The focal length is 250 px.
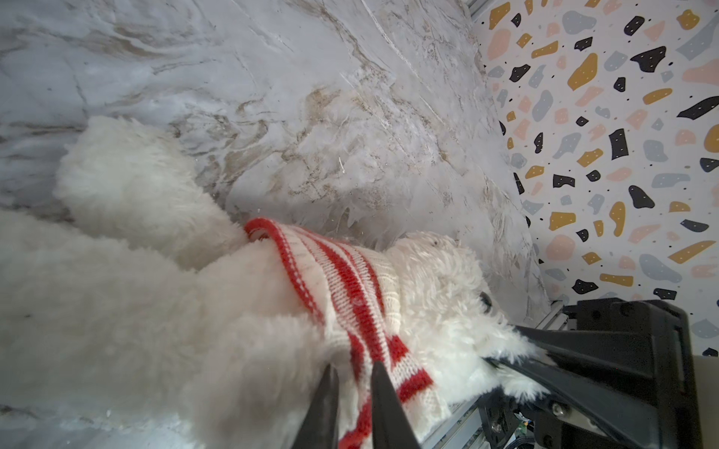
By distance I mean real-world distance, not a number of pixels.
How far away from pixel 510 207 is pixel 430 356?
518 mm

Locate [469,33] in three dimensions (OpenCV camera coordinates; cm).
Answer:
(26.6, -44.2, 58.8)

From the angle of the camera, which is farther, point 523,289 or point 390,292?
point 523,289

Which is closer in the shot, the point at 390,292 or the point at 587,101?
the point at 390,292

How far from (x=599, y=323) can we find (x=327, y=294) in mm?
188

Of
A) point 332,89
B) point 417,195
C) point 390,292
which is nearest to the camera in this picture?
point 390,292

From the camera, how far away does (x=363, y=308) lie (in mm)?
112

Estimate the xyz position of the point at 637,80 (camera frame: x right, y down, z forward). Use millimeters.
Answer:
(542, -281, 486)

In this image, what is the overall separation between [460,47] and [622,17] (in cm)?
29.1

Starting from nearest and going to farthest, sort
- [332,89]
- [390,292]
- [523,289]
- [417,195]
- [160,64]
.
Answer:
[390,292] → [160,64] → [332,89] → [417,195] → [523,289]

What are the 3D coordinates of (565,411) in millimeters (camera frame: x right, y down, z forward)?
(126, 98, 151)

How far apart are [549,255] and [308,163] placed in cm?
64.7

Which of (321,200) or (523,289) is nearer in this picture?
(321,200)

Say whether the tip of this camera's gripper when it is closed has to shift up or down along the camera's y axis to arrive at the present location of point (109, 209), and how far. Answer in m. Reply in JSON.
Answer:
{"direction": "up", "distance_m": 0.064}

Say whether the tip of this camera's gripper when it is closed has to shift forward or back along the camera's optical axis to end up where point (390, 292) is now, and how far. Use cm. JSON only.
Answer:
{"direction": "forward", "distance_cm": 4.0}

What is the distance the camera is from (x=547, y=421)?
0.537 feet

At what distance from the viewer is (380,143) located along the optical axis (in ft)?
1.102

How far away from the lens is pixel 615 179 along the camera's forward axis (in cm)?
52.4

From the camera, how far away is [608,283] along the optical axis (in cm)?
55.4

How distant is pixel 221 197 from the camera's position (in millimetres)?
210

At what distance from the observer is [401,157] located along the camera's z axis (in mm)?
357

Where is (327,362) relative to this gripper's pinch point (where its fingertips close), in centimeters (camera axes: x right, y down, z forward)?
(-1.0, -0.5, 0.4)

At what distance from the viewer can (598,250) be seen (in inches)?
21.95

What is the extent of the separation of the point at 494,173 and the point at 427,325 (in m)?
0.489

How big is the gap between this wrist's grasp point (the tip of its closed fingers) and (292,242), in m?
0.064

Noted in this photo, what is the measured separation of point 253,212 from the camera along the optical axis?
0.222 m

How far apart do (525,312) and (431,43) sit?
1.673ft
